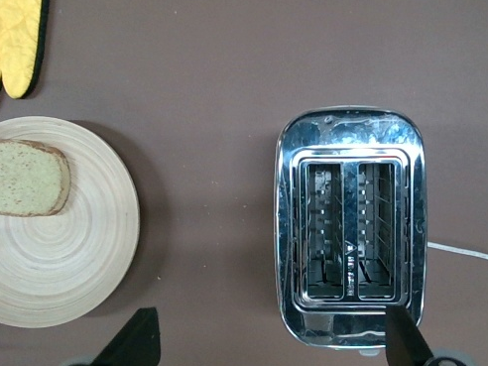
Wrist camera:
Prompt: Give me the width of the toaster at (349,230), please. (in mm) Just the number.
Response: 155

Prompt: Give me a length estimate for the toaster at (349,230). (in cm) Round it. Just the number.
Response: 25

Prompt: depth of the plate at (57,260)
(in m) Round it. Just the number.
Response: 0.58

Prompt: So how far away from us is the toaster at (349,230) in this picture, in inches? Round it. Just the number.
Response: 16

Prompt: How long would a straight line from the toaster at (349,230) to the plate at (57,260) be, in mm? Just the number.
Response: 462

